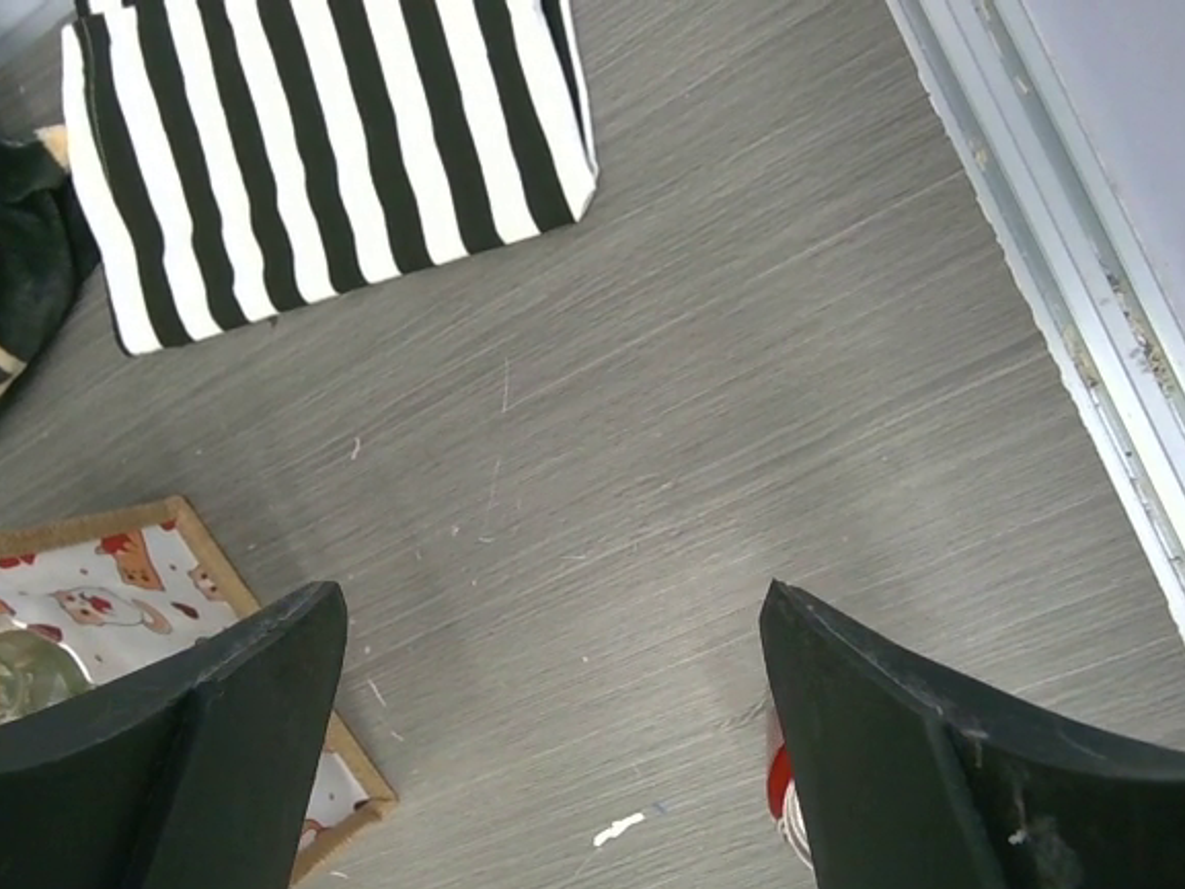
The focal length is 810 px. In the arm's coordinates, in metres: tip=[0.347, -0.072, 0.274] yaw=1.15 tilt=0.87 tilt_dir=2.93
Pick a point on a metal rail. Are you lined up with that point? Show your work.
Metal rail: pixel (1066, 329)
Where the gripper would land if lowered vertically: (686, 524)
Offset right in the image ≈ 0.169 m
Offset up in the image ≈ 0.089 m
Image right, in the arm's axes = (cos(yaw), sin(yaw)) = (cos(1.15), sin(1.15)) = (0.408, 0.913)
Image up, in the arm's axes = (-sin(yaw), cos(yaw)) = (-0.913, 0.408)
Move = offset right × image right + offset up × image up = 0.169 × (0.408, 0.913) + 0.089 × (-0.913, 0.408) = (-0.012, 0.191) m
Target = tip + move = (0.347, -0.072) + (-0.012, 0.191) = (0.335, 0.119) m
Distance to move = √((-0.012)² + 0.191²) = 0.191 m
Lined up (within 0.02 m)? 0.191 ≥ 0.02, so no
